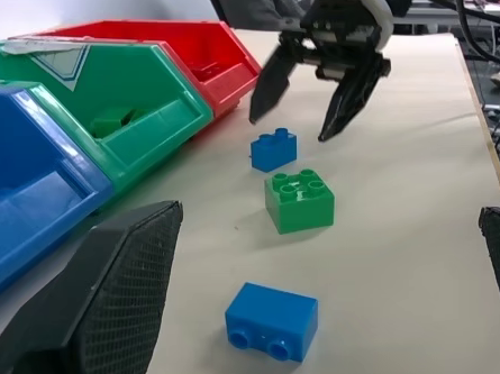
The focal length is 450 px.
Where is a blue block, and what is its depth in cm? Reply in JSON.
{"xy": [274, 321], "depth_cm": 16.5}
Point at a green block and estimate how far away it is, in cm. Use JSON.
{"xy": [299, 201], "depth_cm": 23.9}
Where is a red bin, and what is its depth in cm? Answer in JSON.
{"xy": [207, 52], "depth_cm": 43.4}
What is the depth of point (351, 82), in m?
0.309
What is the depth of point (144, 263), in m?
0.078
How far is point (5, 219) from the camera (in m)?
0.181
